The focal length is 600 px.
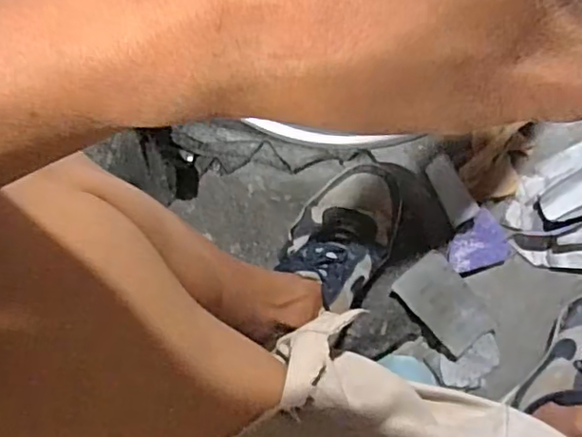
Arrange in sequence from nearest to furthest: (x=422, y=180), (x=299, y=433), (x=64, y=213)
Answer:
(x=64, y=213) < (x=299, y=433) < (x=422, y=180)

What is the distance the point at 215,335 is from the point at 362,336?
373mm

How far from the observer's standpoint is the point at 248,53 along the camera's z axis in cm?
10.3

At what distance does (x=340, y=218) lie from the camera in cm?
63.1

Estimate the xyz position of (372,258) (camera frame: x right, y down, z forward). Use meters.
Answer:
(0.084, 0.041, 0.612)

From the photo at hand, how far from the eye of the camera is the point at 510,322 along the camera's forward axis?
66.7cm

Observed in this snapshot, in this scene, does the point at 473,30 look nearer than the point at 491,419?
Yes

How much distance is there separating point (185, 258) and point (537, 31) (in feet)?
0.90

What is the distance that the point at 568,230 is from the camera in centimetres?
64.3

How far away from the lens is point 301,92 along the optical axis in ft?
0.35

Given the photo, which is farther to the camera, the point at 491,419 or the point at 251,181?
the point at 251,181

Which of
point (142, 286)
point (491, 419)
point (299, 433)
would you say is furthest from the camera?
point (491, 419)

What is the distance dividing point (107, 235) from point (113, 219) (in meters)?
0.01

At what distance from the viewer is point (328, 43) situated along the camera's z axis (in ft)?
0.33

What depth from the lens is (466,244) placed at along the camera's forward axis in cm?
65.0

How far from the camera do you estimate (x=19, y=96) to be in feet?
0.36

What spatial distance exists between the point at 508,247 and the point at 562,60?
0.59m

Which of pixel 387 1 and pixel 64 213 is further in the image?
pixel 64 213

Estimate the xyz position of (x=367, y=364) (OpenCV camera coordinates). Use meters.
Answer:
(0.056, 0.105, 0.432)

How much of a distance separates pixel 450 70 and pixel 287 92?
0.03 metres

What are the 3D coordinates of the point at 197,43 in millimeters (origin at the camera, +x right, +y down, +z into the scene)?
(-16, -30, 103)

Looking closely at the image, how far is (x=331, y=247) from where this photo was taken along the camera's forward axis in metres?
0.58

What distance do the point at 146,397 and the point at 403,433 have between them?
18.9 centimetres
